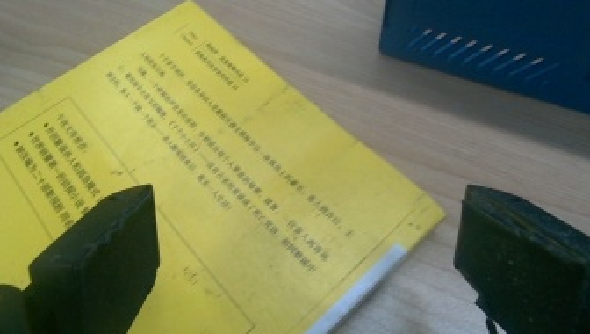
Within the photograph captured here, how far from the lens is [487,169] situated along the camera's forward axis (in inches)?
6.01

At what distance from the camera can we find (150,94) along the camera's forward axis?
154 millimetres

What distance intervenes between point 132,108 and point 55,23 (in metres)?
0.132

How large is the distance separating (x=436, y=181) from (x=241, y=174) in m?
0.075

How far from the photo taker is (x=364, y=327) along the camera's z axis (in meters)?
0.121

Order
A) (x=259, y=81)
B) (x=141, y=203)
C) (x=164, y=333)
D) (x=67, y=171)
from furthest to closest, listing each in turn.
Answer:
1. (x=259, y=81)
2. (x=67, y=171)
3. (x=164, y=333)
4. (x=141, y=203)

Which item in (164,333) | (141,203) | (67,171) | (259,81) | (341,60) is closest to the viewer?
(141,203)

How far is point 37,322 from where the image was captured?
5.7 centimetres

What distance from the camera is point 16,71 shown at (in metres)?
0.205

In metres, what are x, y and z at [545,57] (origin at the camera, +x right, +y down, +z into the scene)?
(0.099, -0.043, 0.157)

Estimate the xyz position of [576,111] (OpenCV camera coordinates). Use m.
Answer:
(0.118, -0.023, 0.167)

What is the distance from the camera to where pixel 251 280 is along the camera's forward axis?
115mm

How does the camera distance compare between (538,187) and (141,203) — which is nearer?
(141,203)

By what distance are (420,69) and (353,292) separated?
12.0 cm

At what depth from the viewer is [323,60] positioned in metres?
0.195

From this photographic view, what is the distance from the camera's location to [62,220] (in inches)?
4.97

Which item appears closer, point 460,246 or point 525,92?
point 460,246

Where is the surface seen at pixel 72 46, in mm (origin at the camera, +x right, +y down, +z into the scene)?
(-128, -70, 215)

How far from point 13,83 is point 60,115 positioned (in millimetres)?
83

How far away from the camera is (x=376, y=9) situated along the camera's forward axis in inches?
8.56

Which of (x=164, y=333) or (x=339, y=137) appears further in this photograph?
(x=339, y=137)

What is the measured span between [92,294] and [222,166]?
8.1 centimetres

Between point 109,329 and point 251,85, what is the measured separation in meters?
0.113
